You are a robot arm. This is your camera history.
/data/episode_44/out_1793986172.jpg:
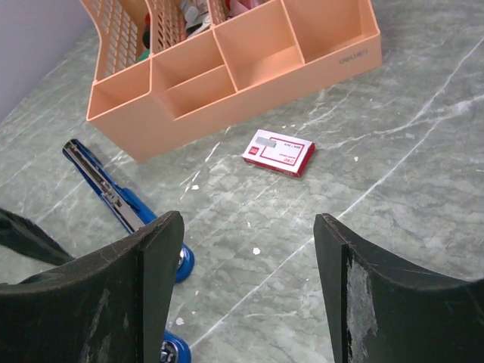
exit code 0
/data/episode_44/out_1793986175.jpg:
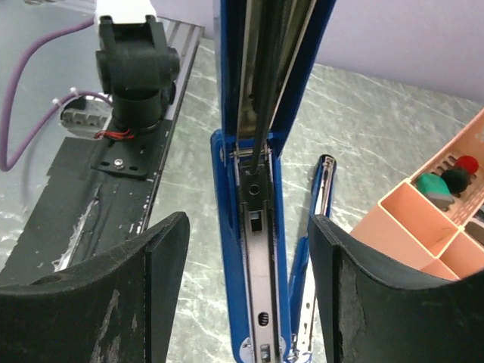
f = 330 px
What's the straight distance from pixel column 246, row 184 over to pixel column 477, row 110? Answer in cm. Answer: 78.2 centimeters.
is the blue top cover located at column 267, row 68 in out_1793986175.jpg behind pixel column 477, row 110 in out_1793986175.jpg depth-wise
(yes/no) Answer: No.
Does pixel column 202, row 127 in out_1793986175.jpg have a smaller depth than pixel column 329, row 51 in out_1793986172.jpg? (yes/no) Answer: No.
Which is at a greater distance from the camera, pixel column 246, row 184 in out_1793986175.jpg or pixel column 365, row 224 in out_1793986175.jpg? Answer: Pixel column 365, row 224 in out_1793986175.jpg.
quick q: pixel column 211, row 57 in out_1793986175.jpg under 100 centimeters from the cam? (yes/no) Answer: Yes.
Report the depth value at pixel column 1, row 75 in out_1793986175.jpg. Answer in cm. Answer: 48.7 centimeters.
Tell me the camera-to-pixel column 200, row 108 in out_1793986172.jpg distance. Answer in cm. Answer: 40.3 centimeters.
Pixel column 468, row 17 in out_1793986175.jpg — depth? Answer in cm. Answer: 59.6 centimeters.
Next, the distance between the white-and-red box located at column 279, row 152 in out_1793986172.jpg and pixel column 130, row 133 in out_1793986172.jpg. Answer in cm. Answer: 17.8 centimeters.
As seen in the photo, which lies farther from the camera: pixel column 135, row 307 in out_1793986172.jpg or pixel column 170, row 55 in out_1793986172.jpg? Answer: Pixel column 170, row 55 in out_1793986172.jpg.
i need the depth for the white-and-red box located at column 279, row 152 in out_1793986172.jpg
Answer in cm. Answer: 34.2 centimeters.
